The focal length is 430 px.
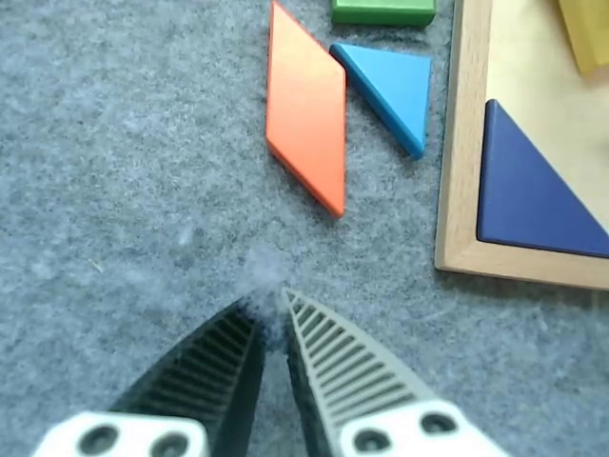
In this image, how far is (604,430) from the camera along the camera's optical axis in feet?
0.441

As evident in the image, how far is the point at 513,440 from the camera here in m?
0.133

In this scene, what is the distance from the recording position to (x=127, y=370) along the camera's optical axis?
0.131 m

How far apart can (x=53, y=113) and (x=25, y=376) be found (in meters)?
0.083

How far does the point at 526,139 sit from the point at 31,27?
169 mm

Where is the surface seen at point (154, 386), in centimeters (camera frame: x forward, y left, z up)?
(8.8, 3.1, -3.2)

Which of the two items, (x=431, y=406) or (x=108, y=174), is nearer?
(x=431, y=406)

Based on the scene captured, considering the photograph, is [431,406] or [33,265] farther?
[33,265]

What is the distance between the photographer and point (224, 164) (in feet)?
0.465

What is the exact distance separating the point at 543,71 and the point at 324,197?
0.090 meters

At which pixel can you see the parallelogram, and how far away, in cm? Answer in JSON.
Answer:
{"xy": [306, 106], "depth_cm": 13.6}

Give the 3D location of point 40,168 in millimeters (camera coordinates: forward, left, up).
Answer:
(139, 85, 20)

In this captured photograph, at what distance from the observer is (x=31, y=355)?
130 mm

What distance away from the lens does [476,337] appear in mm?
137

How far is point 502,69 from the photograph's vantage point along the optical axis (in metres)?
0.148

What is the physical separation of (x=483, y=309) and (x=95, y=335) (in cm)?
12.2

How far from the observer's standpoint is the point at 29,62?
0.473ft
